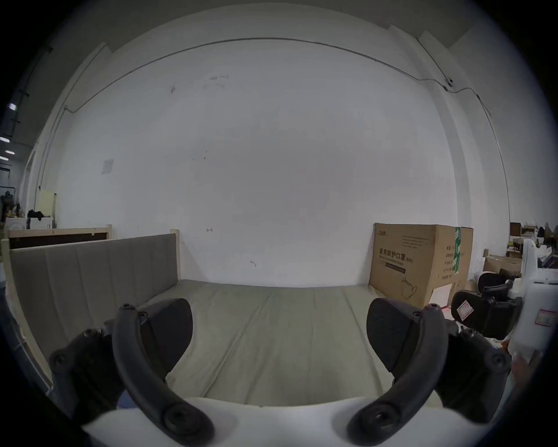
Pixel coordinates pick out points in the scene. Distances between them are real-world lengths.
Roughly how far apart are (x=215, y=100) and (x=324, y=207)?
131.4 centimetres

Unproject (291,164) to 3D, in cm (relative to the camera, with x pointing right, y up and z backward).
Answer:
(8.9, 43.5, -114.7)

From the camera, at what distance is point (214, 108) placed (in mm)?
1118

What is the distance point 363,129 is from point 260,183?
101.4cm

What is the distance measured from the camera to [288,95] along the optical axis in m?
1.139

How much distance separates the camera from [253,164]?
1.137 m

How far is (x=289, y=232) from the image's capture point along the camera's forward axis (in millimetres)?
1150

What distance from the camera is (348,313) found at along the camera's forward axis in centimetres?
73.2

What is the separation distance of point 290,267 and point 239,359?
2.542ft

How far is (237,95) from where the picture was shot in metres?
1.123

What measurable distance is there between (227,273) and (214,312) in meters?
0.444

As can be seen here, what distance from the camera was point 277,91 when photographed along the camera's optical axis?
1.135 metres

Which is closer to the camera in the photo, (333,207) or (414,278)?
(414,278)

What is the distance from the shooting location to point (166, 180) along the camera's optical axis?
110.7 centimetres

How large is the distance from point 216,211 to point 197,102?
1.059 meters

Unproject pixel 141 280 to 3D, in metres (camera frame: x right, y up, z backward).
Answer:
(-0.728, -0.299, -0.639)

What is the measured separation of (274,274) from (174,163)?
3.860 ft

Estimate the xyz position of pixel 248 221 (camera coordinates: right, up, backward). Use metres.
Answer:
(-0.218, 0.019, -1.138)

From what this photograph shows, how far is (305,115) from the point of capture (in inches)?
45.14

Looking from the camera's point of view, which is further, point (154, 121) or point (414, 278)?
point (154, 121)
